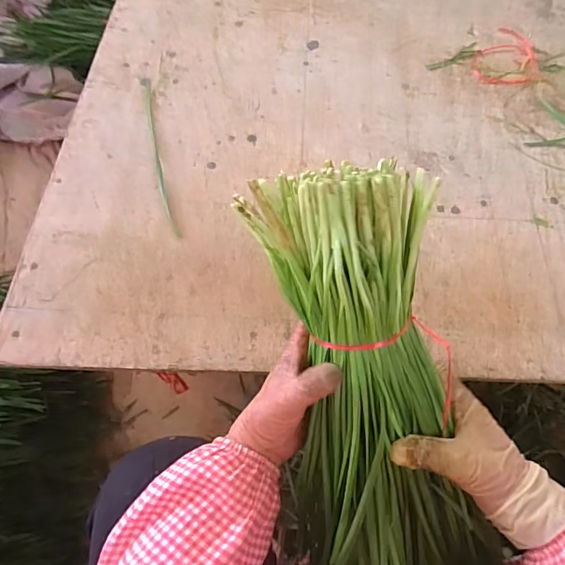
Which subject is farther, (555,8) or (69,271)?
(555,8)

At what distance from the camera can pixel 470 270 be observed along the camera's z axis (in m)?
0.512

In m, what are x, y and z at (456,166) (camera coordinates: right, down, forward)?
(0.237, -0.156, 0.589)

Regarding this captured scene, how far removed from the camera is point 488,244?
0.530m

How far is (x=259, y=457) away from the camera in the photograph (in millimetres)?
340

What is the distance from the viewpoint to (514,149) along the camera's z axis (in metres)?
0.600

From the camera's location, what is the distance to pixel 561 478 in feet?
2.299

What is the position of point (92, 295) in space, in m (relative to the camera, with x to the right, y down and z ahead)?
(-0.202, 0.015, 0.510)

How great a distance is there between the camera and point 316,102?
0.645 metres

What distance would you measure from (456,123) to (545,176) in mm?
143

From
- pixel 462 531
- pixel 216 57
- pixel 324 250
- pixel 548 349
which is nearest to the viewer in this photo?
pixel 324 250

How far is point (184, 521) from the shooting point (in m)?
0.312

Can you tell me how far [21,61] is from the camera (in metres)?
1.056

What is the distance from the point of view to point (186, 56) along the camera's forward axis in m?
0.690

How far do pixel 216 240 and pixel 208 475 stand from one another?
0.950 feet

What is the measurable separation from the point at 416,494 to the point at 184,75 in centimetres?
62.0

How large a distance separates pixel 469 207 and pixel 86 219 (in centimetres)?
46.8

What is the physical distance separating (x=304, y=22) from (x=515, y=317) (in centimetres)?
56.5

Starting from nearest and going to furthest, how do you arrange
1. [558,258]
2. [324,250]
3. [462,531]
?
[324,250] → [462,531] → [558,258]

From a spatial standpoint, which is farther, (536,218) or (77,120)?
(77,120)

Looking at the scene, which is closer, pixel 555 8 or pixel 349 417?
pixel 349 417

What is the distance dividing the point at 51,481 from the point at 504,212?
0.721 m

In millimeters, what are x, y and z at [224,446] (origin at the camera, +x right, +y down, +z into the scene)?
(-42, 124, 341)
